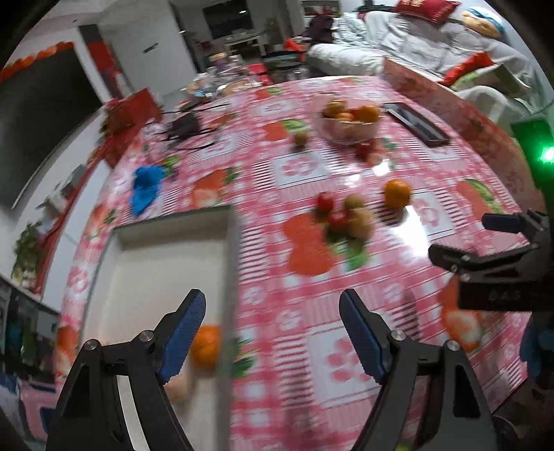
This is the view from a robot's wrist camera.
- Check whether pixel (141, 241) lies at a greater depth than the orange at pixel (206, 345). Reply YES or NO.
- YES
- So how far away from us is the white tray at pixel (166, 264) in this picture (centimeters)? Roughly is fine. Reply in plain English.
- The range from the camera to the white tray at pixel (166, 264) is 23 centimeters.
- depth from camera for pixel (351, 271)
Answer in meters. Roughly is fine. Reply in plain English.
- The camera sees pixel (351, 271) at a depth of 0.18 meters.
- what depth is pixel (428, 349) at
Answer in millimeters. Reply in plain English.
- Relative to the camera, pixel (428, 349) sits at a depth of 59 millimeters.
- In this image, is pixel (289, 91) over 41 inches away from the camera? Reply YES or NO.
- NO
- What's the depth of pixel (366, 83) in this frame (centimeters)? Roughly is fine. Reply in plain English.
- The estimated depth of pixel (366, 83) from the camera is 44 centimeters.
